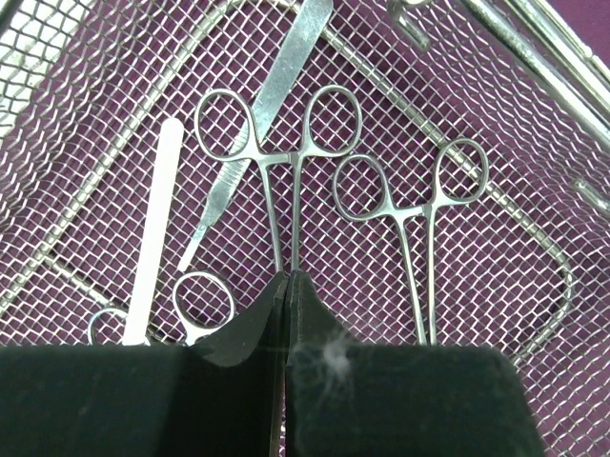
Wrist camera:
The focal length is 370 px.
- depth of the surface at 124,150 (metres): 0.159
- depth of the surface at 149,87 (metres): 0.151
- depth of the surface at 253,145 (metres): 0.152
